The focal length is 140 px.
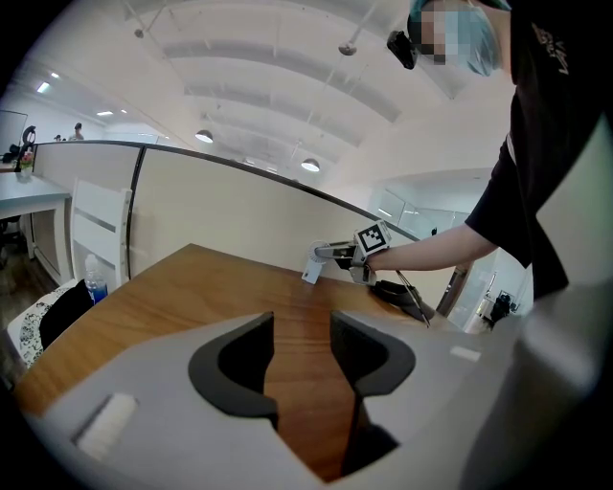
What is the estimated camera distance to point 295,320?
0.249 meters

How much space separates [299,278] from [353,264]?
0.176 meters

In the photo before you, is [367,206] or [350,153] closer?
[367,206]

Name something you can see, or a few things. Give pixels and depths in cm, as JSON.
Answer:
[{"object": "fan", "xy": [313, 267], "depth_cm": 42.0}]

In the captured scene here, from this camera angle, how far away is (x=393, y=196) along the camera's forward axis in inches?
143.16

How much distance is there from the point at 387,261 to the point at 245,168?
0.459 meters

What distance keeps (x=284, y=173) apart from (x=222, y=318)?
6343mm

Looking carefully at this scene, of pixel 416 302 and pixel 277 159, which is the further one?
pixel 277 159

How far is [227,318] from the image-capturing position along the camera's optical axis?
0.639ft

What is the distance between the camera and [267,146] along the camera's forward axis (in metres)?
4.918

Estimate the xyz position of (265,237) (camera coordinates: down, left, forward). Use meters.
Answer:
(-0.014, 0.120, 0.437)

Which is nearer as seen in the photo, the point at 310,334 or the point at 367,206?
the point at 310,334

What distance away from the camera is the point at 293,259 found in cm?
47.4

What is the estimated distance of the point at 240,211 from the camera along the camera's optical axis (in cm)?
40.3

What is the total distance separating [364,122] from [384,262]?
4163mm

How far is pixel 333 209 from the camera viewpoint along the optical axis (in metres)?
0.466

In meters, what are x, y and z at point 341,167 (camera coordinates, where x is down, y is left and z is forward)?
(-2.756, -1.337, 4.842)

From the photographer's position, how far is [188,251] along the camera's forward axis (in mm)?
333
